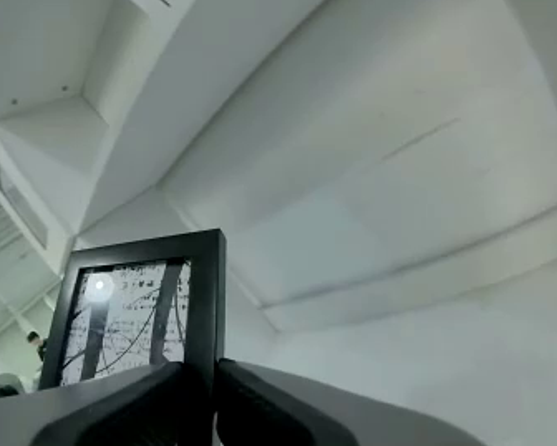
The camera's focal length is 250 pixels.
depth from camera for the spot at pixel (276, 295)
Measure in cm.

roughly 61.3 cm

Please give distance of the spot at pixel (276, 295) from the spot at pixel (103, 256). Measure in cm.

roughly 52.8 cm

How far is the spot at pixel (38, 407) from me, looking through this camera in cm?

roughly 3.9 cm

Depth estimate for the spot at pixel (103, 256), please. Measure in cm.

roughly 11.9 cm

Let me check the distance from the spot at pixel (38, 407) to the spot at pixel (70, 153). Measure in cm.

roughly 55.9 cm

